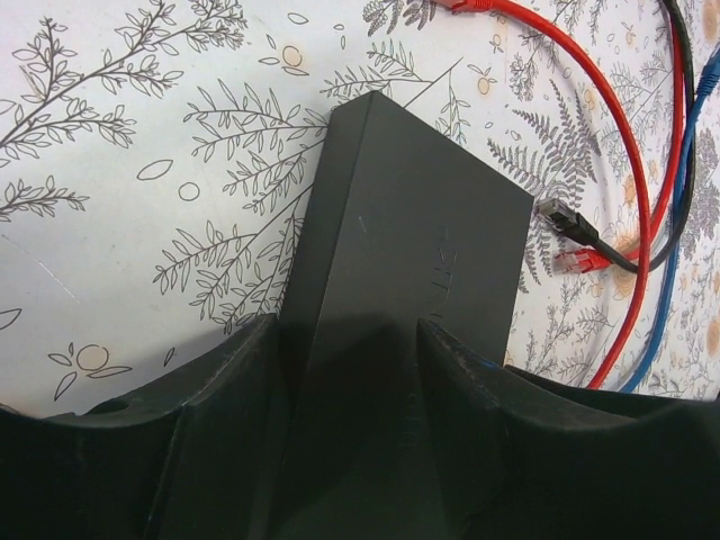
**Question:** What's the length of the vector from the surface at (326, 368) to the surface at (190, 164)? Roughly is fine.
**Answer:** 75 millimetres

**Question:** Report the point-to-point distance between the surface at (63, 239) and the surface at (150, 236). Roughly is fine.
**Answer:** 22 millimetres

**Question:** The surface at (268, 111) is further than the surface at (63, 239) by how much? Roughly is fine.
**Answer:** 34 millimetres

